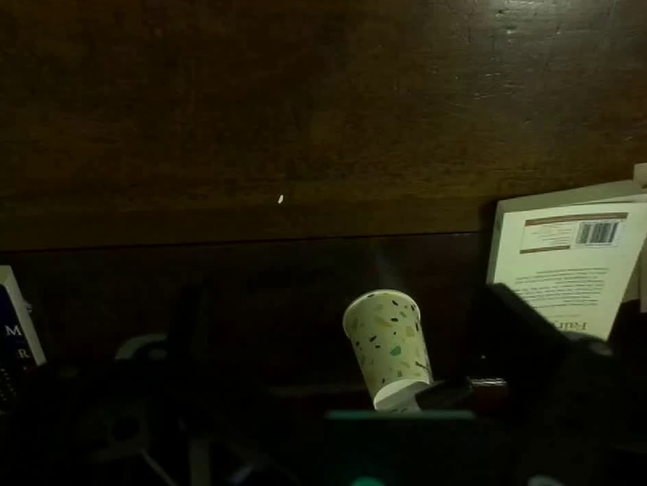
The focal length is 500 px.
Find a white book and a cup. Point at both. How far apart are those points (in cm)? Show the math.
White book: pixel (568, 237), depth ≈ 47.5 cm
Cup: pixel (382, 316), depth ≈ 52.2 cm
Gap across the image ≈ 18.2 cm
Depth gap = 52.2 - 47.5 = 4.7 cm
Straight-line distance = √(gap across the image² + depth gap²) = √(18.2² + 4.7²) = 18.8 cm
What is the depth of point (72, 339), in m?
0.590
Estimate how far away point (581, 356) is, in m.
0.113
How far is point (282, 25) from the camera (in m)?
0.414
